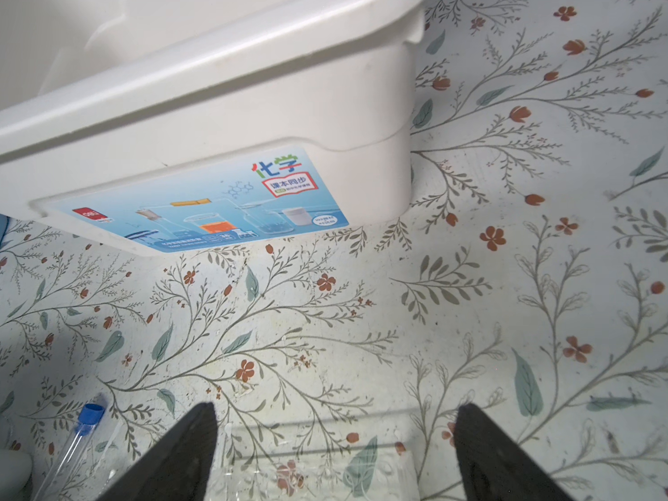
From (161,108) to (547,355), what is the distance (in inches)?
9.24

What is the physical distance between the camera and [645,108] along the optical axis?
0.213 m

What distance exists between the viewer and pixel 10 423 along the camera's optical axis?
0.290 metres

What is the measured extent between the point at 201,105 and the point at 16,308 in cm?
40.7

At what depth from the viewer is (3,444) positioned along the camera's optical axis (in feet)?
0.935

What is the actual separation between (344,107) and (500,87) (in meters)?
0.206

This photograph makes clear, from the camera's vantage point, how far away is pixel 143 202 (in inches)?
7.61

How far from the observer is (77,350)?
298 mm

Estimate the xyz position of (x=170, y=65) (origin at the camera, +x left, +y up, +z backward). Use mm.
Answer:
(51, 55, -94)

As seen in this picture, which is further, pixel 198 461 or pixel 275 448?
pixel 275 448

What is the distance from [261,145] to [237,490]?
214mm

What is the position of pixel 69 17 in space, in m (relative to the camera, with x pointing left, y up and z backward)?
(0.244, 0.201, -0.276)

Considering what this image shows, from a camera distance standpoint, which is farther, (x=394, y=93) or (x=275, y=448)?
(x=275, y=448)

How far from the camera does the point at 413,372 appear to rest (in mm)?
200

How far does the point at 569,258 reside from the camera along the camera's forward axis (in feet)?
0.640

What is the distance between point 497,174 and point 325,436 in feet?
0.715

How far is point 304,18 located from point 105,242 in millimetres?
264

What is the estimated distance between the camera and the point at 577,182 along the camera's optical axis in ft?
0.689

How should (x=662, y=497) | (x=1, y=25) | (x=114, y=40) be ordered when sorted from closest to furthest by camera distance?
(x=662, y=497) → (x=1, y=25) → (x=114, y=40)

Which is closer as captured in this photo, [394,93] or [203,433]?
[203,433]

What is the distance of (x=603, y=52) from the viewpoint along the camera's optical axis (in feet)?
0.779

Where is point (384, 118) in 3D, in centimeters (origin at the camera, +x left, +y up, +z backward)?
(-2.2, 5.5, -13.3)

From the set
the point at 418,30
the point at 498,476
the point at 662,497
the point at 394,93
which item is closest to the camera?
the point at 498,476
